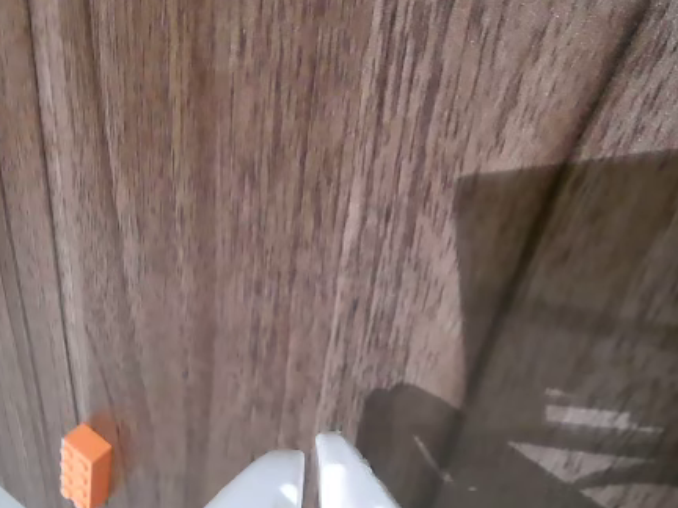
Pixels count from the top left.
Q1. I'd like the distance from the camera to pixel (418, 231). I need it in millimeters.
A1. 114 mm.

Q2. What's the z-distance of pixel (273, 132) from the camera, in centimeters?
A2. 12.0 cm.

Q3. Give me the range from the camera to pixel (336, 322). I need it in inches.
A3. 5.2 in.

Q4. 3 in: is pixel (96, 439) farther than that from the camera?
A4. Yes.

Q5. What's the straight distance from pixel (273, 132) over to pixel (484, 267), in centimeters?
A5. 5.2 cm.

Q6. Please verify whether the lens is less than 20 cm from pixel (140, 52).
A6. Yes.

